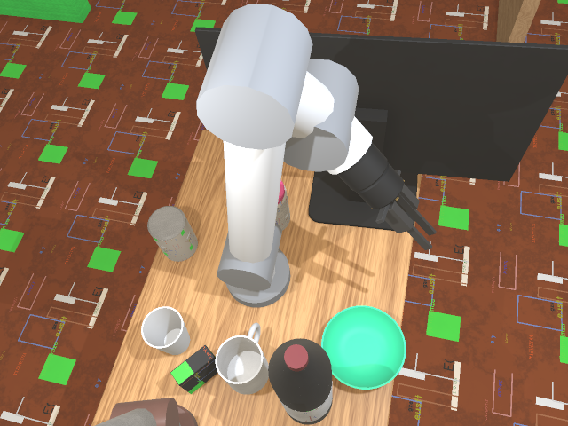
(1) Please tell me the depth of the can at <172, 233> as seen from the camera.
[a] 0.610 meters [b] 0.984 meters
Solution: [b] 0.984 meters
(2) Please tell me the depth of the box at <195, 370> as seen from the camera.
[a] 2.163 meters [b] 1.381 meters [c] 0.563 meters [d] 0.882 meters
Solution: [d] 0.882 meters
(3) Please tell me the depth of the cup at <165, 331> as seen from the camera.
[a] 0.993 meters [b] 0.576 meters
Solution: [a] 0.993 meters
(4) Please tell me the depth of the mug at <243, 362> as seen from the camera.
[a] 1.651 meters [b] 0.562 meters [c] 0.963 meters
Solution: [c] 0.963 meters
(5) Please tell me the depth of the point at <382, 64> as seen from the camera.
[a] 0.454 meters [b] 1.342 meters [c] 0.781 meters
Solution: [c] 0.781 meters
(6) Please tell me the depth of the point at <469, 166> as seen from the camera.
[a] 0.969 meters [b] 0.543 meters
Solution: [a] 0.969 meters
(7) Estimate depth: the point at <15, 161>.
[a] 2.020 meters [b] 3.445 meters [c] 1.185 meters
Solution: [a] 2.020 meters
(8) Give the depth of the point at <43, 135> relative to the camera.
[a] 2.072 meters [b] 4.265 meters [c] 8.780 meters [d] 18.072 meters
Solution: [a] 2.072 meters
